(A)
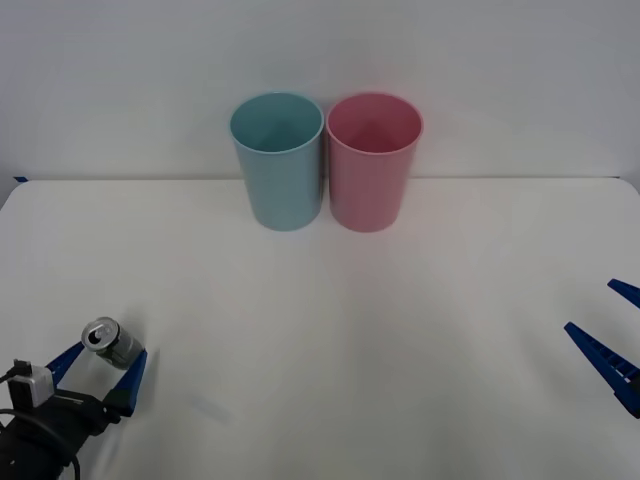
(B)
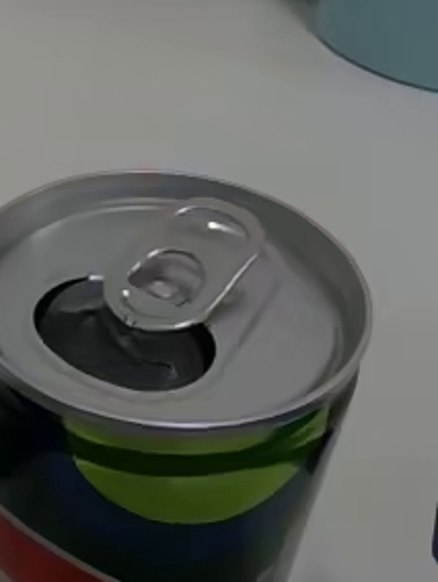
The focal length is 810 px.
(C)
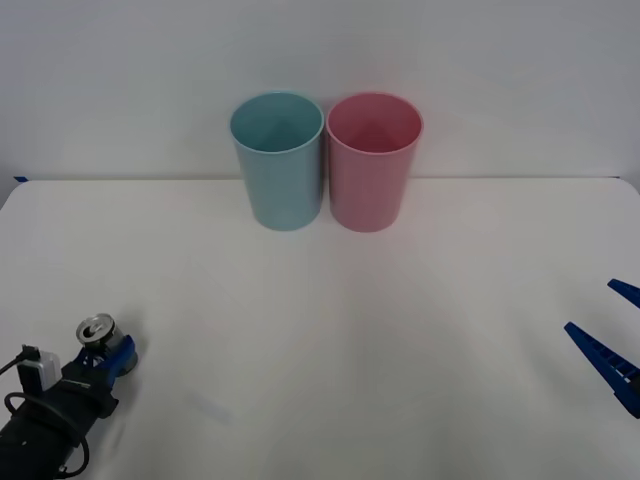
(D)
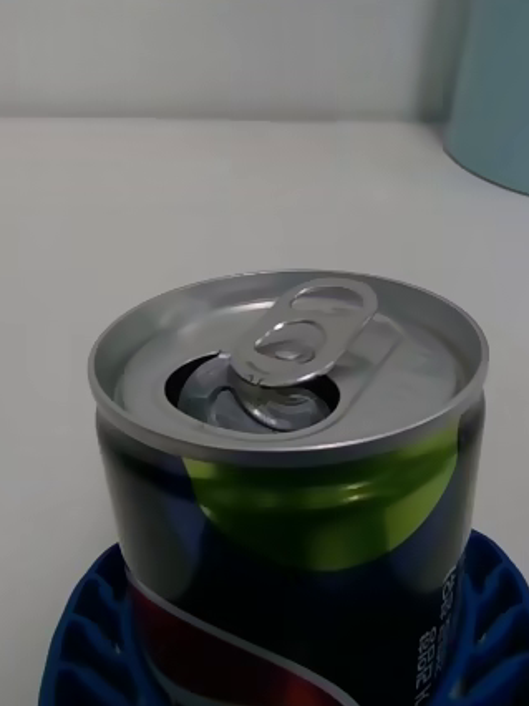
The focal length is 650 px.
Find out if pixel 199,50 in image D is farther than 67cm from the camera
No.
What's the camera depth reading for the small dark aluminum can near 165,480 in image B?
9cm.
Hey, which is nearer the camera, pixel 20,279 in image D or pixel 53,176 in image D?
Pixel 20,279 in image D.
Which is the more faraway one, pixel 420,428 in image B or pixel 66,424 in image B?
Pixel 420,428 in image B.
